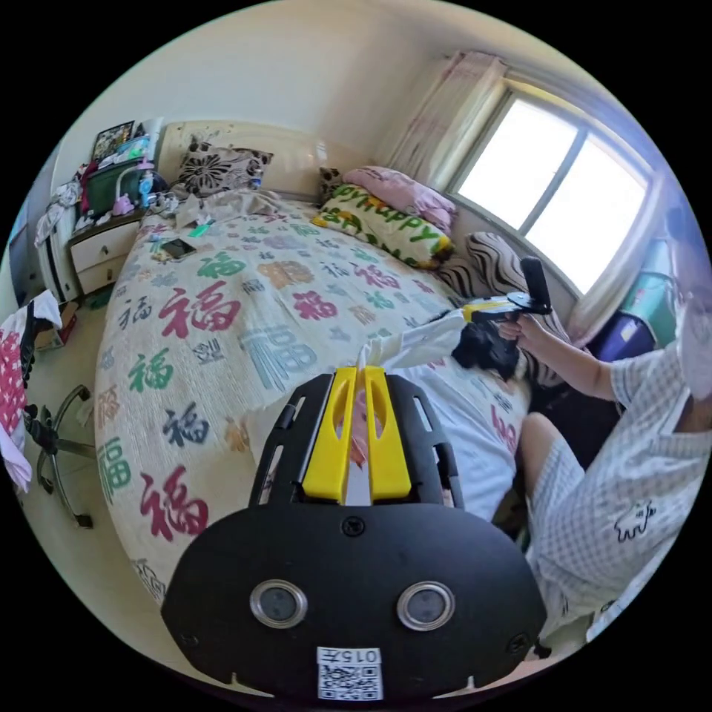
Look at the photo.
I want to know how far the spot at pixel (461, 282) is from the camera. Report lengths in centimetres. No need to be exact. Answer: It's 107 cm away.
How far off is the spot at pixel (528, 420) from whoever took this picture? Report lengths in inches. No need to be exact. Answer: 22 in or so.
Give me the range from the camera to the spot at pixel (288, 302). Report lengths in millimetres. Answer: I'd estimate 492 mm.
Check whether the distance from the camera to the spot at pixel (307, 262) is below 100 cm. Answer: Yes
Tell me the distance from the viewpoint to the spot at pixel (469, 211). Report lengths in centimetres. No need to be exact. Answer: 110 cm.
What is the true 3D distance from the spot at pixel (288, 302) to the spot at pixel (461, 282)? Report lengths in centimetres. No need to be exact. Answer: Just about 102 cm.
